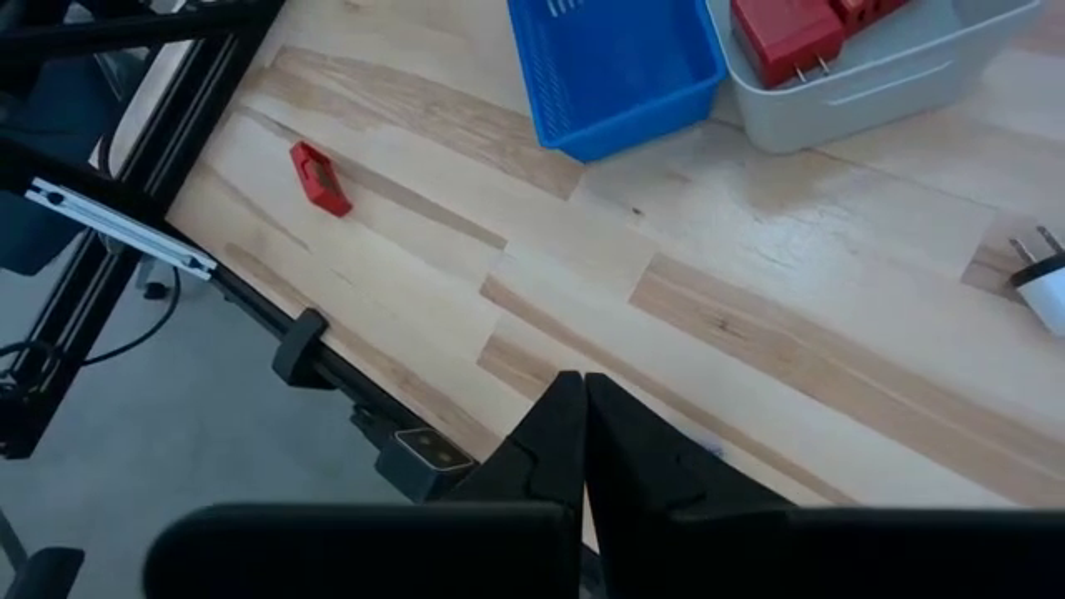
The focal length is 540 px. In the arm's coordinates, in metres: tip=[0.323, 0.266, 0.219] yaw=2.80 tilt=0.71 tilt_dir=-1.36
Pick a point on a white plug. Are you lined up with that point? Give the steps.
White plug: at (1037, 282)
Spot straight below the gripper: (715, 416)
Error right in the picture ≈ 0.152 m
Error up in the picture ≈ 0.059 m
Picture right, in the arm's axes = (cos(yaw), sin(yaw)) = (cos(2.80), sin(2.80)) = (-0.942, 0.335)
Picture up, in the arm's axes = (-sin(yaw), cos(yaw)) = (-0.335, -0.942)
Move = error right · picture right + error up · picture up = 0.152 · (-0.942, 0.335) + 0.059 · (-0.335, -0.942) = (-0.163, -0.005) m
Target = tip + move = (0.323, 0.266) + (-0.163, -0.005) = (0.160, 0.261) m
Length of the move = √((-0.163)² + (-0.005)²) = 0.163 m
Lined up (within 0.02 m)? 0.163 ≥ 0.02, so no
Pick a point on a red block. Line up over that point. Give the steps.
Red block: at (789, 30)
Spot straight below the gripper: (715, 416)
Error right in the picture ≈ 0.061 m
Error up in the picture ≈ 0.219 m
Picture right, in the arm's axes = (cos(yaw), sin(yaw)) = (cos(2.80), sin(2.80)) = (-0.942, 0.335)
Picture up, in the arm's axes = (-sin(yaw), cos(yaw)) = (-0.335, -0.942)
Move = error right · picture right + error up · picture up = 0.061 · (-0.942, 0.335) + 0.219 · (-0.335, -0.942) = (-0.131, -0.186) m
Target = tip + move = (0.323, 0.266) + (-0.131, -0.186) = (0.192, 0.080) m
Length of the move = √((-0.131)² + (-0.186)²) = 0.228 m
Already lined up (within 0.02 m)? 0.228 ≥ 0.02, so no
